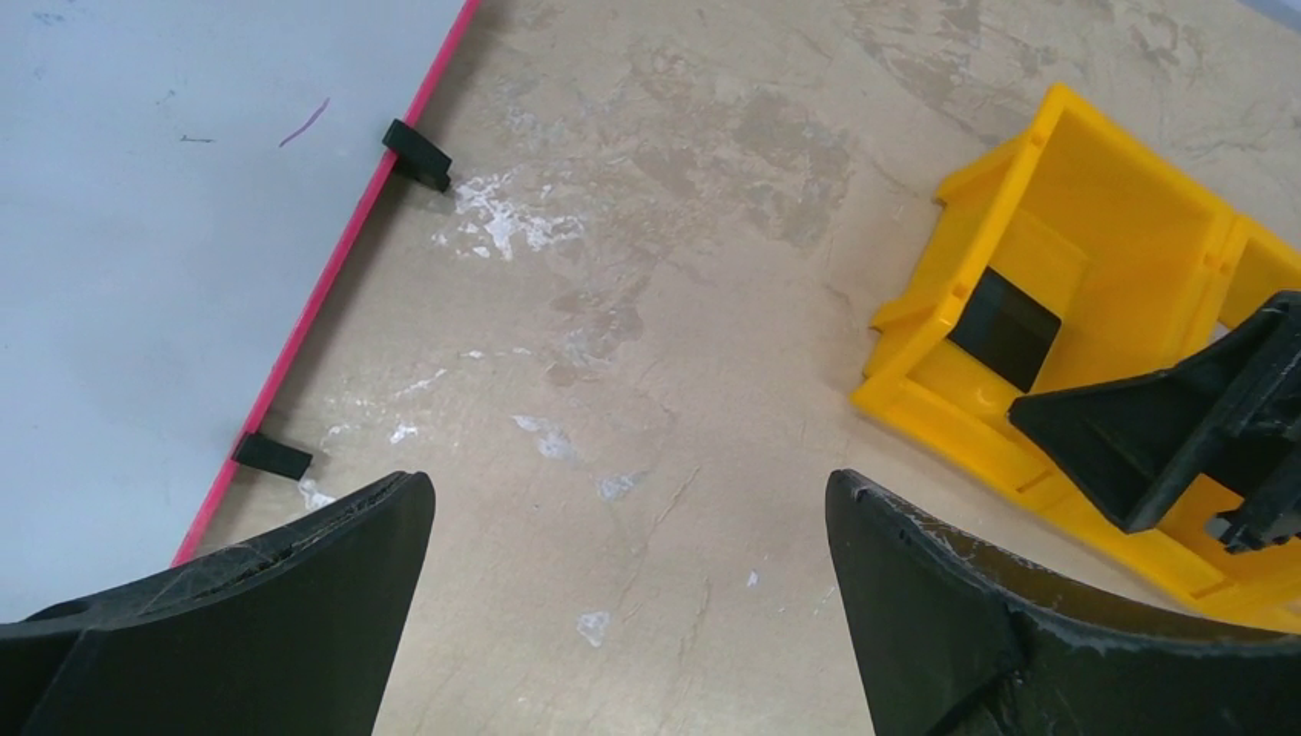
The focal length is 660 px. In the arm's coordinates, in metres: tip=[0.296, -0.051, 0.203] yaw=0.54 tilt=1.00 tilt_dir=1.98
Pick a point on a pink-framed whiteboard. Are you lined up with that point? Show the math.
Pink-framed whiteboard: at (155, 230)
Where the gripper would land if lowered vertically: (570, 480)
Gap right in the picture ≈ -0.158 m
Gap up in the picture ≈ 0.090 m
Picture right, in the arm's axes = (cos(yaw), sin(yaw)) = (cos(0.54), sin(0.54)) = (0.858, 0.514)
Picture up, in the arm's axes = (-sin(yaw), cos(yaw)) = (-0.514, 0.858)
Move = gap right * picture right + gap up * picture up = -0.158 * (0.858, 0.514) + 0.090 * (-0.514, 0.858) = (-0.182, -0.004) m
New position = tip + move = (0.296, -0.051) + (-0.182, -0.004) = (0.114, -0.055) m
Length of the move = sqrt((-0.182)^2 + (-0.004)^2) = 0.182 m
Lined up (within 0.02 m)? 0.182 >= 0.02, so no
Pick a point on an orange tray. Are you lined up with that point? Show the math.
Orange tray: at (1105, 201)
Where the gripper would land if lowered vertically: (570, 480)
Gap right in the picture ≈ 0.291 m
Gap up in the picture ≈ 0.154 m
Picture right, in the arm's axes = (cos(yaw), sin(yaw)) = (cos(0.54), sin(0.54)) = (0.858, 0.514)
Picture up, in the arm's axes = (-sin(yaw), cos(yaw)) = (-0.514, 0.858)
Move = gap right * picture right + gap up * picture up = 0.291 * (0.858, 0.514) + 0.154 * (-0.514, 0.858) = (0.171, 0.282) m
New position = tip + move = (0.296, -0.051) + (0.171, 0.282) = (0.467, 0.231) m
Length of the move = sqrt(0.171^2 + 0.282^2) = 0.330 m
Lined up (within 0.02 m)? 0.330 >= 0.02, so no
